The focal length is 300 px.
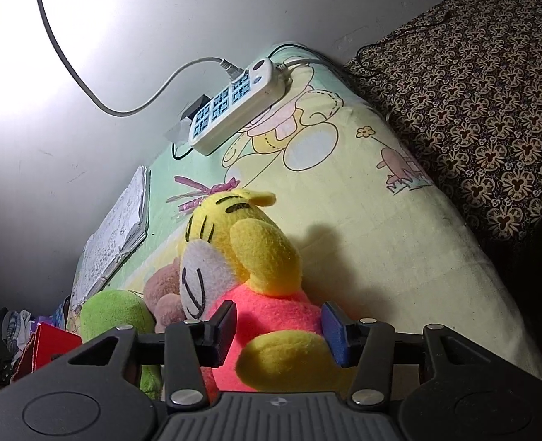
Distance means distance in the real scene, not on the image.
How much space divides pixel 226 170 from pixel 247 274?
0.794 ft

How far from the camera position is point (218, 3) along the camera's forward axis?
0.431 meters

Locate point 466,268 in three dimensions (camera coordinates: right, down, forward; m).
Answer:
(0.116, 0.028, 0.155)

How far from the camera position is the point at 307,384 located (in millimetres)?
109

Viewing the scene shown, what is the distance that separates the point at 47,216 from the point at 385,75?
32.19 inches

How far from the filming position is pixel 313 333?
0.117 metres

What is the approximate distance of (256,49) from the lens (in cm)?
50.5

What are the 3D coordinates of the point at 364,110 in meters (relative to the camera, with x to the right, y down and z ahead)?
(0.093, -0.111, 0.287)

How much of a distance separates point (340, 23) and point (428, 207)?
47.3cm

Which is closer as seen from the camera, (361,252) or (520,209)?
(361,252)

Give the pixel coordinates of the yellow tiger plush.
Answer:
[271,327]

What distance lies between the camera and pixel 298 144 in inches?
12.42

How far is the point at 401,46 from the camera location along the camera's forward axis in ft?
1.552

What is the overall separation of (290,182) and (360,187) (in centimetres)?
7.9

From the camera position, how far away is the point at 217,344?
92 mm

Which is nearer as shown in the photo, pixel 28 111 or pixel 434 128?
pixel 434 128

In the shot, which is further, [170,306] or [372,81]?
[372,81]

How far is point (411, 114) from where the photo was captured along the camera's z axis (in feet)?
1.293
